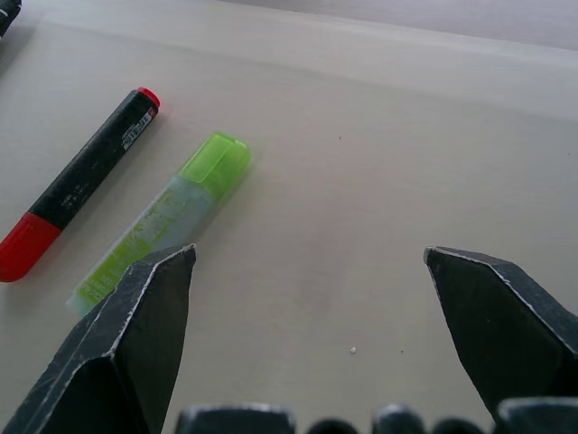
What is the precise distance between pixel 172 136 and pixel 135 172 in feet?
0.094

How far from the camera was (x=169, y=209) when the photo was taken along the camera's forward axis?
0.583ft

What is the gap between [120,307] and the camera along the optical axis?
6.4 centimetres

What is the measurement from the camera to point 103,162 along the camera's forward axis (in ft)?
0.638

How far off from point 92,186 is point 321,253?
128 millimetres

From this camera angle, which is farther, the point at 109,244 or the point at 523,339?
the point at 109,244

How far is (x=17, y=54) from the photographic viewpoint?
10.07 inches

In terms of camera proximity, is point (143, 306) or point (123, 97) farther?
point (123, 97)

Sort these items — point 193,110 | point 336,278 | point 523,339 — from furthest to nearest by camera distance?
point 193,110 → point 336,278 → point 523,339

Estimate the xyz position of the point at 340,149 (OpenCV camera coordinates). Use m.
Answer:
(0.030, -0.036, 0.191)

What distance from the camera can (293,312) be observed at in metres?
0.154

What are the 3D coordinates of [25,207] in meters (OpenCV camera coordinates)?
(-0.142, -0.005, 0.194)

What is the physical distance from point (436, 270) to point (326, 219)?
7.9 cm

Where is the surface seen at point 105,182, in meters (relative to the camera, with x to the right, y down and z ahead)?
(-0.099, -0.019, 0.196)

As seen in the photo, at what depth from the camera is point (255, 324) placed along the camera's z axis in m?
0.152

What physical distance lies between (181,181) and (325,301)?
9.3 centimetres

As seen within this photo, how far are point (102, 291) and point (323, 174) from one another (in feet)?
0.395

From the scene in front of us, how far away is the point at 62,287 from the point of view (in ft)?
0.568

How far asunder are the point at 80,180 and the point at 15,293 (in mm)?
64

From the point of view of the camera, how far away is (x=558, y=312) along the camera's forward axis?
63mm

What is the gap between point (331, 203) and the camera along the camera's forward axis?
17.7 centimetres

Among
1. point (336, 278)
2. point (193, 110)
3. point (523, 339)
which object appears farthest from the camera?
point (193, 110)

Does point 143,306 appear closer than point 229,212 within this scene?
Yes
